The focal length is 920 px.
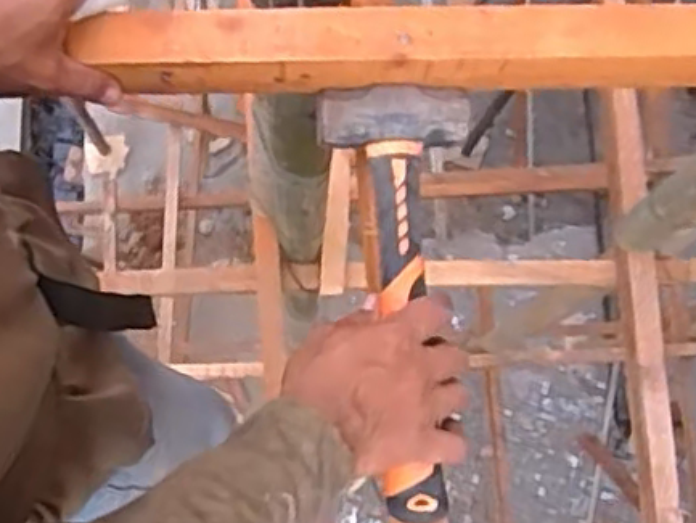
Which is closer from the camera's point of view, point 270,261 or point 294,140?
point 294,140

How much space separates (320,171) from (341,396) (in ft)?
1.769

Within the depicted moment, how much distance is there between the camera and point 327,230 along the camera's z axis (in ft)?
4.987

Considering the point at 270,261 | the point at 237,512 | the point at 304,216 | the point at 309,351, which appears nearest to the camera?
the point at 237,512

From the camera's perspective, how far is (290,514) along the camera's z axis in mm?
488

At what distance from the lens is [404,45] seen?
608 mm

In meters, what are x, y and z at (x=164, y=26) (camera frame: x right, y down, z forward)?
(-0.120, -0.154, 0.594)

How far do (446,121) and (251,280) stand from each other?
973mm

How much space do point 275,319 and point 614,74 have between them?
1005 mm

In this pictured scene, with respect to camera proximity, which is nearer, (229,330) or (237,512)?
(237,512)

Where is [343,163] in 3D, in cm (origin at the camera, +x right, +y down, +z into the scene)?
(-0.8, -15.4, 144.6)

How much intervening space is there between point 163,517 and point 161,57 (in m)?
0.298

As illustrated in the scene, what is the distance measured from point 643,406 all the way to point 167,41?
114.0 centimetres

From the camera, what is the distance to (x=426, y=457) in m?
0.596

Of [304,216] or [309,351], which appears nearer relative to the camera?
[309,351]

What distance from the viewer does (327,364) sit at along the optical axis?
571mm

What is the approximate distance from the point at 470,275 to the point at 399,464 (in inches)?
40.00

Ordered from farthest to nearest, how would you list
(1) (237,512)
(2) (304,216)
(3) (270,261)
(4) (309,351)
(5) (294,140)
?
1. (3) (270,261)
2. (2) (304,216)
3. (5) (294,140)
4. (4) (309,351)
5. (1) (237,512)

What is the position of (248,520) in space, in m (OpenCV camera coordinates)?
(-0.050, 0.129, 0.468)

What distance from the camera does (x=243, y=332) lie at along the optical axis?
157.6 cm

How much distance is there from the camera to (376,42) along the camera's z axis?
23.85 inches

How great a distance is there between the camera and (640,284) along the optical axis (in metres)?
1.500

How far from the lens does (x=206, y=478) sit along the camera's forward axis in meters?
0.478
